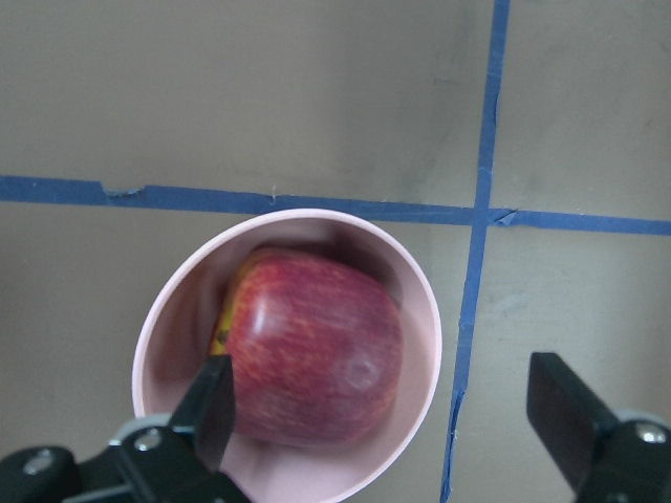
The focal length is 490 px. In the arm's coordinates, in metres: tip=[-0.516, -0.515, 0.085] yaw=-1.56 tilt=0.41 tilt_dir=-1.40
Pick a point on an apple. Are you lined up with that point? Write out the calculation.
Apple: at (308, 327)
Where the gripper would land: (351, 345)
Offset right in the image ≈ -0.016 m
Offset up in the image ≈ 0.008 m
Image right, in the arm's axes = (cos(yaw), sin(yaw)) = (cos(-1.56), sin(-1.56)) = (0.011, -1.000)
Image up, in the arm's axes = (-sin(yaw), cos(yaw)) = (1.000, 0.011)
Move = offset right · image right + offset up · image up = -0.016 · (0.011, -1.000) + 0.008 · (1.000, 0.011) = (0.008, 0.016) m
Target = tip + move = (-0.516, -0.515) + (0.008, 0.016) = (-0.508, -0.499) m
Distance to move = √(0.008² + 0.016²) = 0.018 m
Lined up (within 0.02 m)? 0.018 < 0.02, so yes
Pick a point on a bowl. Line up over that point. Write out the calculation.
Bowl: at (274, 472)
Where the gripper would land: (351, 345)
Offset right in the image ≈ -0.026 m
Offset up in the image ≈ -0.059 m
Image right, in the arm's axes = (cos(yaw), sin(yaw)) = (cos(-1.56), sin(-1.56)) = (0.011, -1.000)
Image up, in the arm's axes = (-sin(yaw), cos(yaw)) = (1.000, 0.011)
Move = offset right · image right + offset up · image up = -0.026 · (0.011, -1.000) + (-0.059) · (1.000, 0.011) = (-0.059, 0.025) m
Target = tip + move = (-0.516, -0.515) + (-0.059, 0.025) = (-0.575, -0.490) m
Distance to move = √((-0.059)² + 0.025²) = 0.064 m
Lined up already (within 0.02 m)? 0.064 ≥ 0.02, so no
